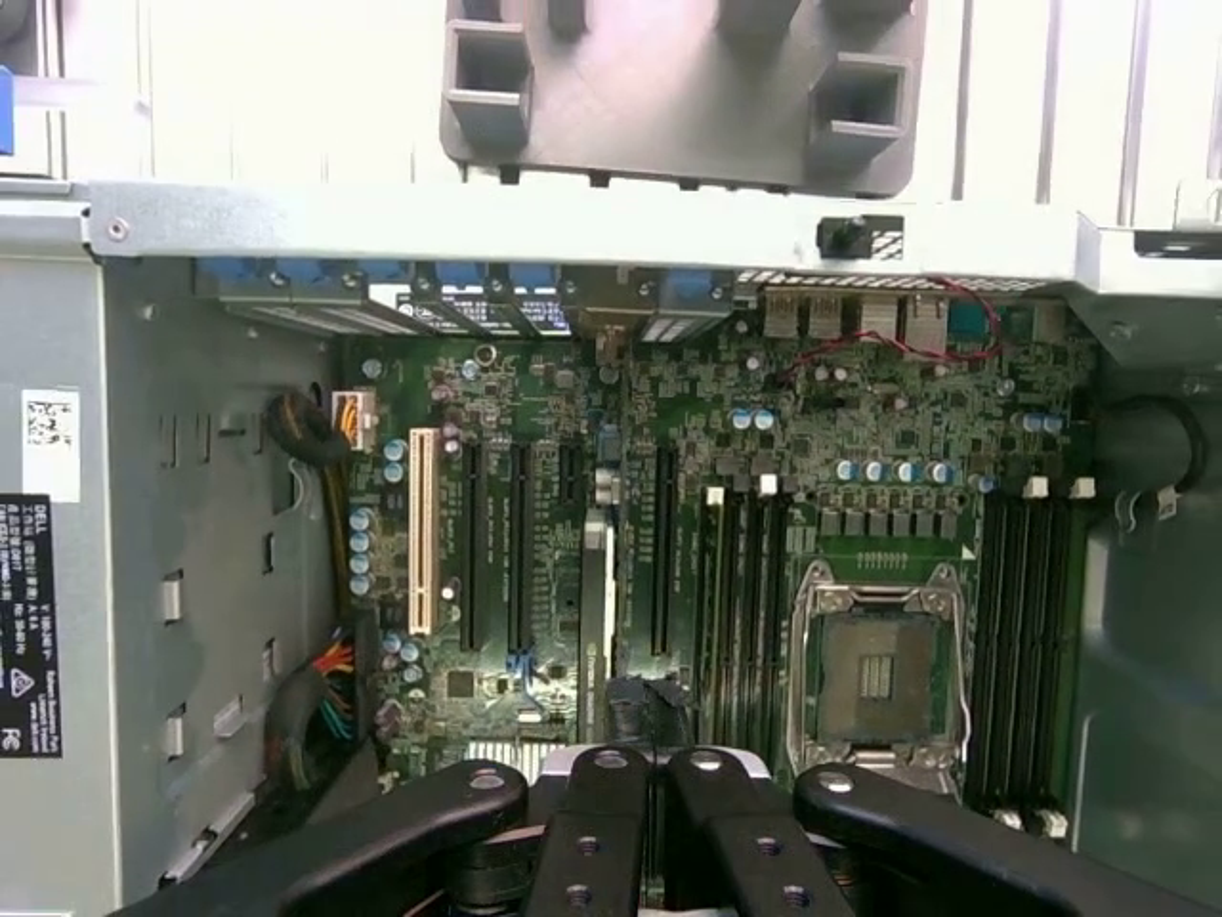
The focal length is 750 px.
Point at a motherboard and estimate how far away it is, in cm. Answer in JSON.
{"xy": [736, 514], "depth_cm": 32.0}
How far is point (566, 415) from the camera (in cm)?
32.1
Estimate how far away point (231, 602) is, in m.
0.239
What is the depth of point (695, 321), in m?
0.237
